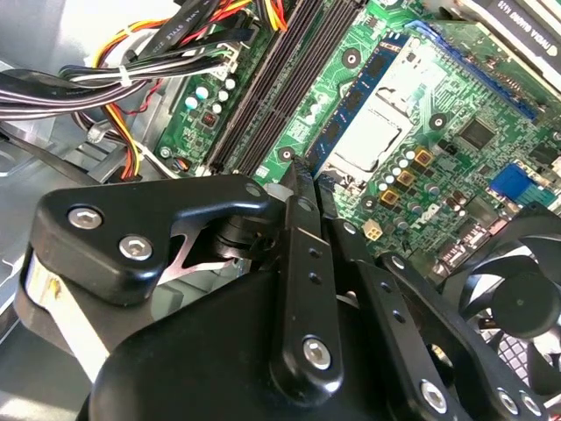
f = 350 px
(1) Give me the depth of point [265, 324].
Solution: Along the camera's viewing axis, point [265, 324] is 72mm out.
(2) Give me the depth of point [13, 270].
Solution: Along the camera's viewing axis, point [13, 270] is 127mm out.
(3) Give me the depth of point [74, 384].
Solution: Along the camera's viewing axis, point [74, 384] is 200mm out.
(4) Give me the depth of point [397, 29].
Solution: Along the camera's viewing axis, point [397, 29] is 205mm out.
(5) Give me the depth of point [202, 128].
Solution: Along the camera's viewing axis, point [202, 128] is 235mm out.
(6) Give me the depth of point [209, 335].
Solution: Along the camera's viewing axis, point [209, 335] is 64mm out.
